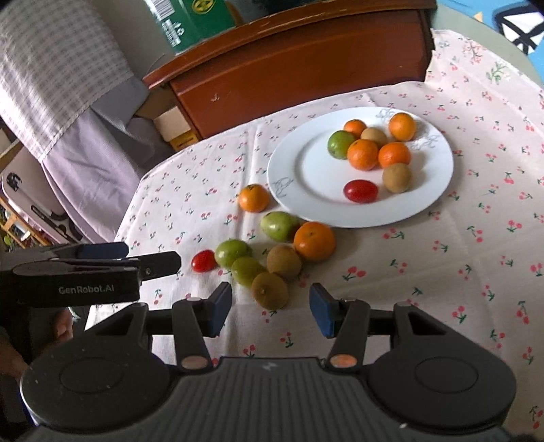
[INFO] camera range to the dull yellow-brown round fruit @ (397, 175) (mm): 194
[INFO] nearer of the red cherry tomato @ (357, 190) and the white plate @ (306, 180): red cherry tomato
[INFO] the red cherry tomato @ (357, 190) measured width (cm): 2.1
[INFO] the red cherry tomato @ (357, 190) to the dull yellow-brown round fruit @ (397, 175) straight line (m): 0.039
